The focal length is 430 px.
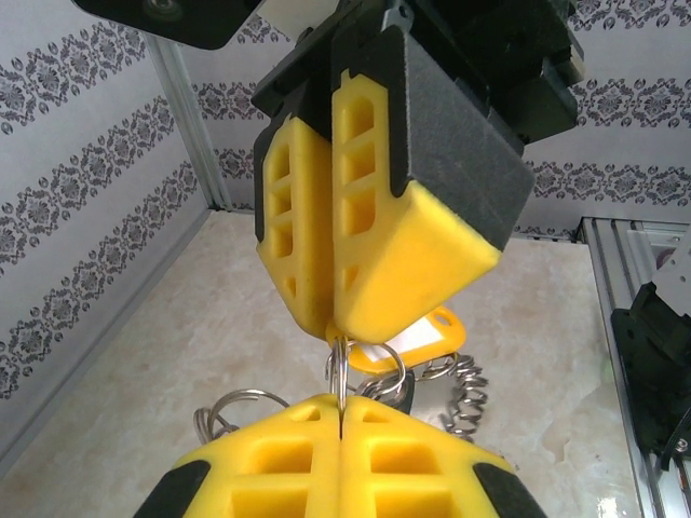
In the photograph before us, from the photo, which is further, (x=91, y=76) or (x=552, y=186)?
(x=552, y=186)

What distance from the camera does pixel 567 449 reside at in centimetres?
46.2

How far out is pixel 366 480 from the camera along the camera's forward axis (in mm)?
60

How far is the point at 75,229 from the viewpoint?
0.630 metres

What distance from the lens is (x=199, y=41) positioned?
0.139m

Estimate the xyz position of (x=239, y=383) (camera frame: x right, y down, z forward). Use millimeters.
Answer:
(-134, 164, 574)

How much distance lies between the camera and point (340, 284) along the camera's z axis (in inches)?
3.93

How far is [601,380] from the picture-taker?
0.516 meters

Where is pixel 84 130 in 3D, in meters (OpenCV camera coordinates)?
(-0.377, -0.197, 0.625)

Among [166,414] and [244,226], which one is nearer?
[166,414]

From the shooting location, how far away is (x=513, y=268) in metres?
0.670

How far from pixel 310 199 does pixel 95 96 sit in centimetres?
67.2

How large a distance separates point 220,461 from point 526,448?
0.496 metres

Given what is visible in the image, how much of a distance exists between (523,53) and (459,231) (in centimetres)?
6.0

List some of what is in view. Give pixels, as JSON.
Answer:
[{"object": "key", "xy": [428, 337]}]

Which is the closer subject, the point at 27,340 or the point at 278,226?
the point at 278,226

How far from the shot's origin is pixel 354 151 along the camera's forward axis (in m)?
0.100
